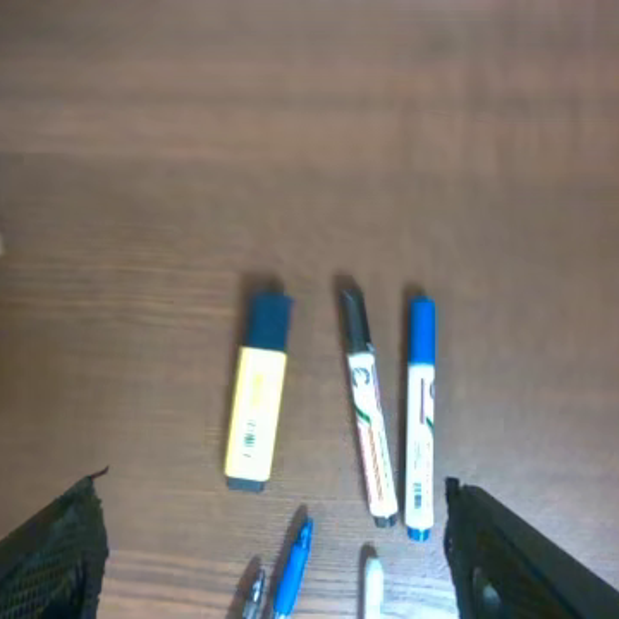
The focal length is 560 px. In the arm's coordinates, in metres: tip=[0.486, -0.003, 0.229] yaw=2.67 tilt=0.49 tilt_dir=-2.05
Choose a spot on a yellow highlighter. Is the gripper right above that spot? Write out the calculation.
Yellow highlighter: at (262, 358)
Where the gripper would land: (278, 392)
Offset right in the picture ≈ -0.009 m
Offset up in the picture ≈ 0.020 m
Picture right, in the arm's axes = (cos(yaw), sin(yaw)) = (cos(2.67), sin(2.67)) = (-0.891, 0.454)
Picture up, in the arm's axes = (-sin(yaw), cos(yaw)) = (-0.454, -0.891)
Move = offset right × picture right + offset up × picture up = -0.009 × (-0.891, 0.454) + 0.020 × (-0.454, -0.891) = (-0.001, -0.022) m
Goal = tip + move = (0.486, -0.003) + (-0.001, -0.022) = (0.485, -0.025) m
Distance to move = √((-0.001)² + (-0.022)²) = 0.022 m
Lined up (within 0.02 m)? 0.022 ≥ 0.02, so no
